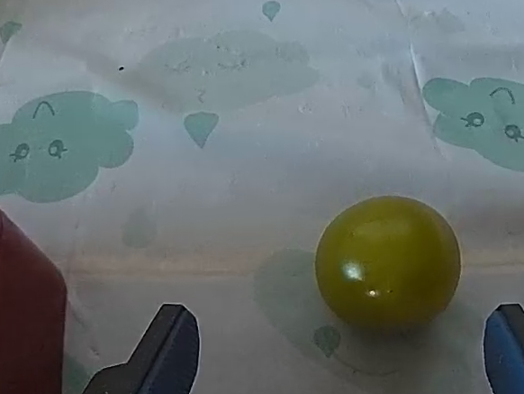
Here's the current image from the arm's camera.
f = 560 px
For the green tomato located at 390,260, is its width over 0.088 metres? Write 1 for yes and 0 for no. 0
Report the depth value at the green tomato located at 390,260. I'd estimate 12.8 centimetres.
